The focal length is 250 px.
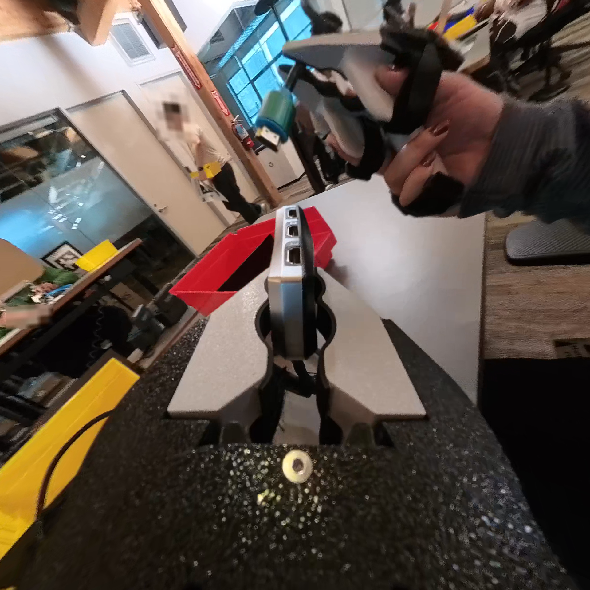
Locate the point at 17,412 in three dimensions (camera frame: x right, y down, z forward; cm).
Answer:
(-162.1, 68.8, 144.5)

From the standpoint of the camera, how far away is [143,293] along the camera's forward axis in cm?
377.5

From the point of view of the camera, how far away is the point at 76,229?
3169mm

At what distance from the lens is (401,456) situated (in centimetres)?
5.2

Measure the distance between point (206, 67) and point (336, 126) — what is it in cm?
633.0

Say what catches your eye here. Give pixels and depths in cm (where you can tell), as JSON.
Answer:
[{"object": "bare grey table", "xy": [399, 255], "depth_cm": 37.9}, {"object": "red plastic bin", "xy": [223, 274]}, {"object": "green-and-blue cable plug", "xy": [275, 119]}, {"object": "silver switch box", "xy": [287, 281], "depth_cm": 9.2}]

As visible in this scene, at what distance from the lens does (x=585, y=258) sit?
0.840ft

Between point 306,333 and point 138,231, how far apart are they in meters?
4.41

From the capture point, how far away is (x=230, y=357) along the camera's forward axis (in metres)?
0.08

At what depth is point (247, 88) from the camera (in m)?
4.97

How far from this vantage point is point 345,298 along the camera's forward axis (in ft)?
0.35

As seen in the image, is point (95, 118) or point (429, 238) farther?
point (95, 118)

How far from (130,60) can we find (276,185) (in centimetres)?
272.3

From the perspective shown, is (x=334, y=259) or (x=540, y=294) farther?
(x=540, y=294)

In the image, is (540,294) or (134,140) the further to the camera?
(134,140)

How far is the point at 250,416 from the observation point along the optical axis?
0.07m

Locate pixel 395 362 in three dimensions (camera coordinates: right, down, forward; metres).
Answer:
(0.031, 0.021, 0.078)

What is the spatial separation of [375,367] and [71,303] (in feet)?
6.38
